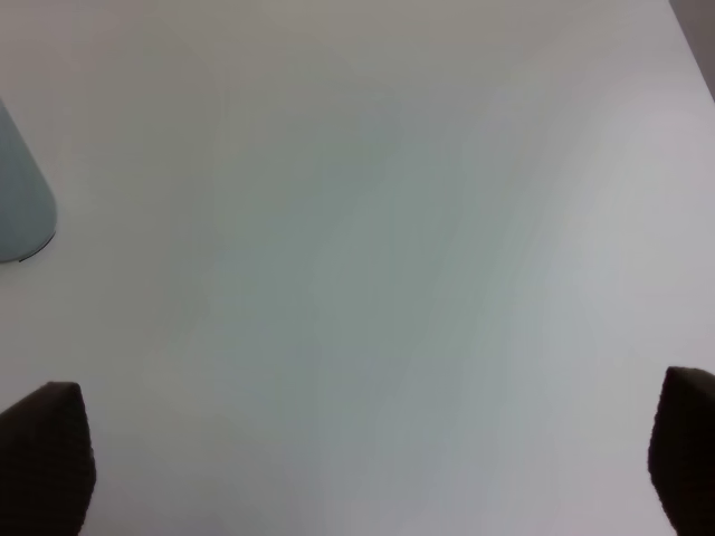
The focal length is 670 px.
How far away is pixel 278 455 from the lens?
376 mm

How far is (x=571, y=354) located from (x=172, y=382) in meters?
0.243

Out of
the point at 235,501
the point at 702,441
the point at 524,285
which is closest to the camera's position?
the point at 702,441

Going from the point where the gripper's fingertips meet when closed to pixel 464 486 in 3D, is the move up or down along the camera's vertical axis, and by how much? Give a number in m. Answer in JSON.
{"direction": "down", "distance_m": 0.086}

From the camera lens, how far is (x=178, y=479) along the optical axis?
1.205 feet

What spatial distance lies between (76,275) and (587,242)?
344mm

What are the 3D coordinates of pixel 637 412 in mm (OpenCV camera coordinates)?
(165, 82, 396)

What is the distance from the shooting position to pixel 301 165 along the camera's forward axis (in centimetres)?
50.6

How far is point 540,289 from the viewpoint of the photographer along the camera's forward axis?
44.6 centimetres

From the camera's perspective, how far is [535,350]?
41.9 cm

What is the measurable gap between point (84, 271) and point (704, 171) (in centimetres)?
45.3

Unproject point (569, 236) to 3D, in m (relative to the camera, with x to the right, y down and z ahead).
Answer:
(0.150, -0.025, 0.474)

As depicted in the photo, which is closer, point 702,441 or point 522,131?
point 702,441

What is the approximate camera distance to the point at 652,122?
1.786 feet

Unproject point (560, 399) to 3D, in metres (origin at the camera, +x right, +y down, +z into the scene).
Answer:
(0.121, 0.075, 0.400)

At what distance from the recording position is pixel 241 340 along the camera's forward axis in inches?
16.47

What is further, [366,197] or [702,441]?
[366,197]

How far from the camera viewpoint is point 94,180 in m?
0.489

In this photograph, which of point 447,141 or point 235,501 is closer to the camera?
point 235,501

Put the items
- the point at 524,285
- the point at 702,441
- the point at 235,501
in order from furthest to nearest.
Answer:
the point at 524,285 > the point at 235,501 > the point at 702,441

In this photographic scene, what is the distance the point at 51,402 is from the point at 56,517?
18 millimetres

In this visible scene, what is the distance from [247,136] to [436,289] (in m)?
0.195

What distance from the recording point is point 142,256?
452mm

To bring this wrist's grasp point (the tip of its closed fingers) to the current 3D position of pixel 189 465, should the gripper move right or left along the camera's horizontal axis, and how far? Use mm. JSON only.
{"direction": "left", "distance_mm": 95}

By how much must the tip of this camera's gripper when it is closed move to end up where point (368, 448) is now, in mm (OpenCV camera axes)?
(3, 68, 260)

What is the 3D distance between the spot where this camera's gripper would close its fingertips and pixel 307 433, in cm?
27.3

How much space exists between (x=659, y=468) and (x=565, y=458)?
0.899ft
